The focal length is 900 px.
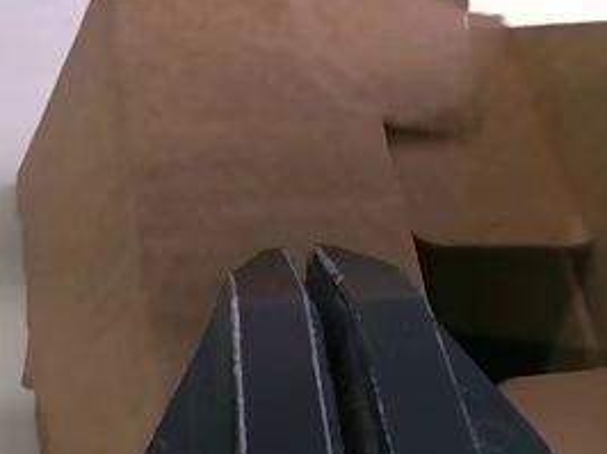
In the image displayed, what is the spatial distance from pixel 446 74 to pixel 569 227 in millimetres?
27

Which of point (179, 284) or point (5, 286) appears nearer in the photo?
point (179, 284)

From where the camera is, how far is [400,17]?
0.128 m

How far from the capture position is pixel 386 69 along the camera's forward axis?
0.401 feet

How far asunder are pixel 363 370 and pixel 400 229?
0.142ft

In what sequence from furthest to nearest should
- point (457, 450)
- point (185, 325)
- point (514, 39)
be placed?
point (514, 39), point (185, 325), point (457, 450)

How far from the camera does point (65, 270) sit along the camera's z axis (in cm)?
12.4

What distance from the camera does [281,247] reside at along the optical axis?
0.104 m

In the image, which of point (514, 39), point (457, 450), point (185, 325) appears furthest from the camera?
point (514, 39)

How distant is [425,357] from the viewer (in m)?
0.073

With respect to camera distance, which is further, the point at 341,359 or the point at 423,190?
the point at 423,190

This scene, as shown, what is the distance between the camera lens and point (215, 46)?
11.2cm

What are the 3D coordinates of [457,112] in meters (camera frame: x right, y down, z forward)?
(0.021, -0.015, 0.125)

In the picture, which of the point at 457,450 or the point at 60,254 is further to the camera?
the point at 60,254

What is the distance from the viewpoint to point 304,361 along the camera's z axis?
0.236 ft

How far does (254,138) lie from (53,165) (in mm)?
38

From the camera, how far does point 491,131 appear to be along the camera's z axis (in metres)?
0.127

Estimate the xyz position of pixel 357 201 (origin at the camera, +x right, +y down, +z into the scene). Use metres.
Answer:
(0.006, -0.003, 0.111)

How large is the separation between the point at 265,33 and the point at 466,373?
59 mm

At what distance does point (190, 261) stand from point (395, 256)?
2.6 cm

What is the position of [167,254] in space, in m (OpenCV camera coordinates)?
(-0.015, 0.003, 0.099)

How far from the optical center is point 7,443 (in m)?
0.138
